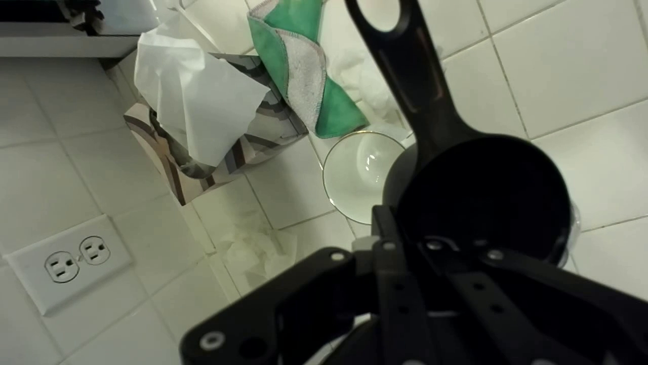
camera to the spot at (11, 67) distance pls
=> around 449mm
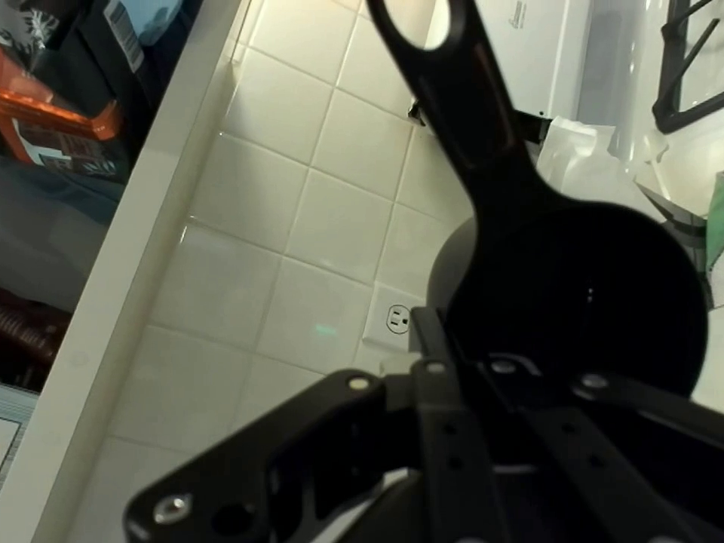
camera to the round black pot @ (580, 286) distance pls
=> around 183mm
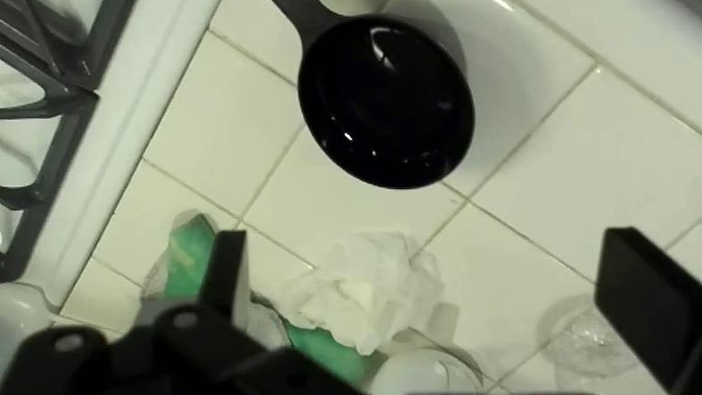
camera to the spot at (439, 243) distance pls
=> around 444mm
